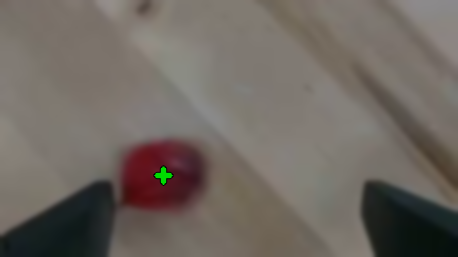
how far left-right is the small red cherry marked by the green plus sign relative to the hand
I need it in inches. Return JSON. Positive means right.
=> {"right_in": -0.9}
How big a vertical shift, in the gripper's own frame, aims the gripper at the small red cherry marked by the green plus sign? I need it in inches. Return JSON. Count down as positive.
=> {"down_in": -0.1}
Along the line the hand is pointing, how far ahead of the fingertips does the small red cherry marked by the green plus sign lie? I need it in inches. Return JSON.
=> {"value_in": 0.3}
